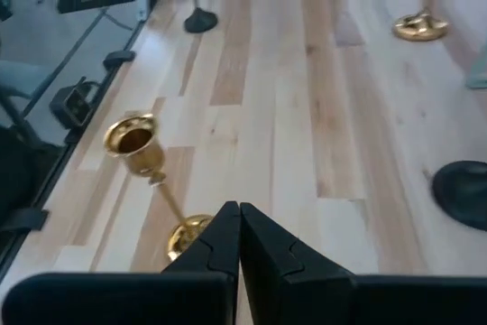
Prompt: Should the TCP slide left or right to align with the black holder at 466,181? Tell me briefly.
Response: That's right.

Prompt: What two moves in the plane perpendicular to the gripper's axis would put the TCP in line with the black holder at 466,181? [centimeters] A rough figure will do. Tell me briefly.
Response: The gripper should go 20 cm right and 4 cm down.

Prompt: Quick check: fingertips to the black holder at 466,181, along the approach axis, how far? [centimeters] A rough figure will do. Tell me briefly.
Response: Roughly 13 cm.

